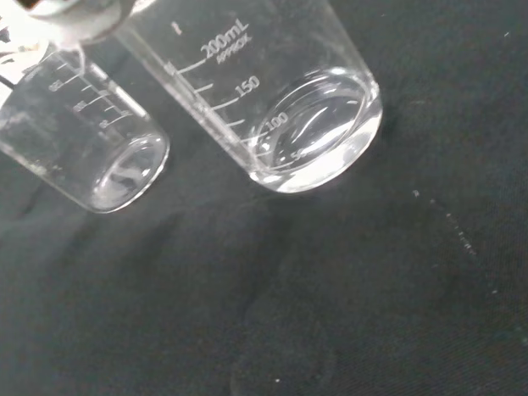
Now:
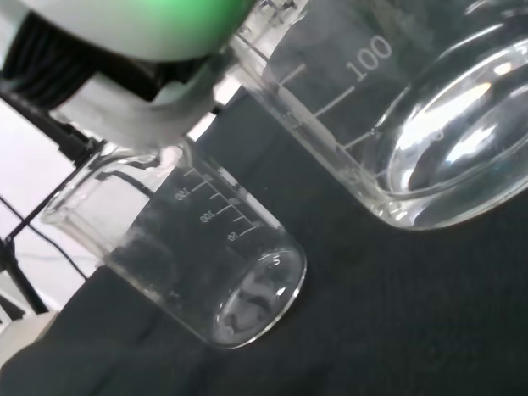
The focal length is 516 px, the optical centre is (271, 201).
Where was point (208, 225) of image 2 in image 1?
[82, 113]
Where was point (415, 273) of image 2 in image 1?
hidden
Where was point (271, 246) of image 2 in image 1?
[139, 132]
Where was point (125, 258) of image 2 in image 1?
[13, 137]
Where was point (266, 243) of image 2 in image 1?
[135, 130]
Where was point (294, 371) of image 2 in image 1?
[158, 222]
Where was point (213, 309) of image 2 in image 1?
[91, 182]
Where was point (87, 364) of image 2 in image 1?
out of view
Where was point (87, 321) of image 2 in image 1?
out of view
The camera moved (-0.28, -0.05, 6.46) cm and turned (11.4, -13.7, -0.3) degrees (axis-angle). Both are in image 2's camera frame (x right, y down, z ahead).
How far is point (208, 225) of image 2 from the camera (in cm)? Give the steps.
Same point in image 1: (82, 113)
Lens distortion: small
With the camera's turn undone = (82, 113) rotated by (-11.4, 13.7, 0.3) degrees = (215, 218)
Parallax in x = 215 - 208 = 7 px, too small to triangulate
Estimated depth ≈ 21.4 cm
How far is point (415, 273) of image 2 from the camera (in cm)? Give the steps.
Same point in image 1: hidden, so can't triangulate
Estimated depth ≈ 17.9 cm
